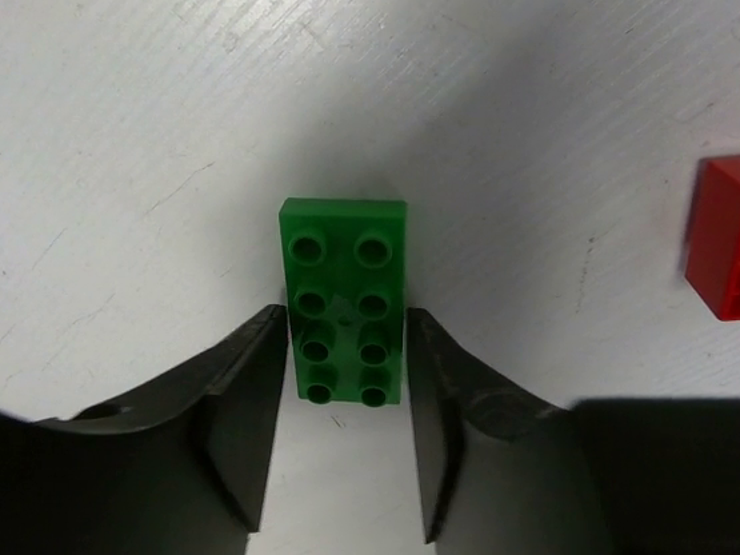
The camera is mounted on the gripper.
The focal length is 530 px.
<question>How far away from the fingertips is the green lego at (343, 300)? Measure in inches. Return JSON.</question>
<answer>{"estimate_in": 0.5}</answer>
